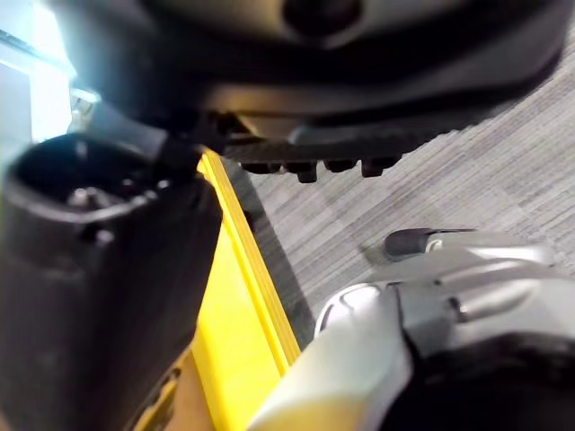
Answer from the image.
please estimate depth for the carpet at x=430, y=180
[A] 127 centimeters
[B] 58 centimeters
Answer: [B] 58 centimeters
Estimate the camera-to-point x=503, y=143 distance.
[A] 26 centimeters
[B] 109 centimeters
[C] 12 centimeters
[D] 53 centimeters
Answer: [D] 53 centimeters
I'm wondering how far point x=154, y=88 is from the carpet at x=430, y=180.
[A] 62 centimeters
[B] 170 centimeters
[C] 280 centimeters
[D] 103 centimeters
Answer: [A] 62 centimeters
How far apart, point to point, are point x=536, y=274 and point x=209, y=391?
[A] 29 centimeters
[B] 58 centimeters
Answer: [B] 58 centimeters
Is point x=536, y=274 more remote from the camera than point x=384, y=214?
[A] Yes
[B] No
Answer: [B] No
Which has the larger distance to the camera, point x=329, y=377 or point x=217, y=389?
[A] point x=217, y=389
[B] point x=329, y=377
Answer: [A] point x=217, y=389
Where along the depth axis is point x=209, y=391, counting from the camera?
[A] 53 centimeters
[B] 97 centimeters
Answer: [A] 53 centimeters
